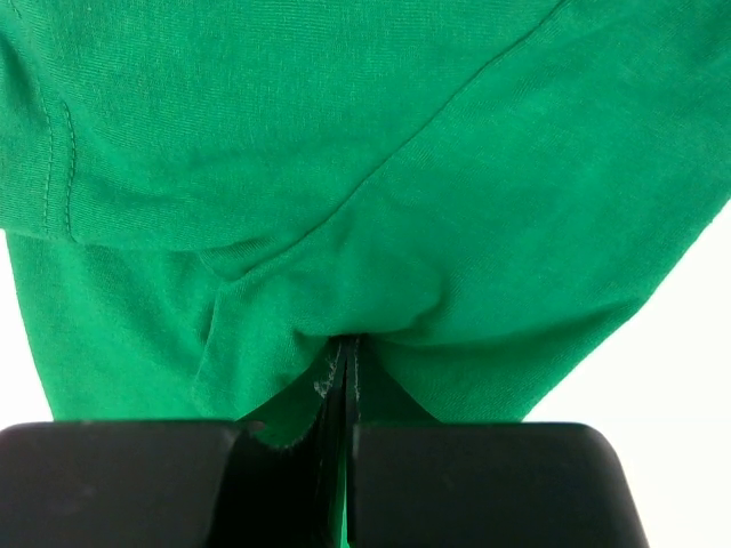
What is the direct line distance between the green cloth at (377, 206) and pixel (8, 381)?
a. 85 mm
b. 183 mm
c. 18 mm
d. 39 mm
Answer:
b.
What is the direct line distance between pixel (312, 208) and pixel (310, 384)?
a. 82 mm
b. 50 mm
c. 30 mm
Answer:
b.
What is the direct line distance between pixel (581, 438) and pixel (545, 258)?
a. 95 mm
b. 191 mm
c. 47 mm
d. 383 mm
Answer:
a.
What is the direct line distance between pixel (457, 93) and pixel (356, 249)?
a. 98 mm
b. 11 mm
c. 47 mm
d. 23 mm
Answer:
c.
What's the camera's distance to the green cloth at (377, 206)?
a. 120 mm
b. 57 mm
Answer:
a.
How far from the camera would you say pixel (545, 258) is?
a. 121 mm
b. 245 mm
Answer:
a.
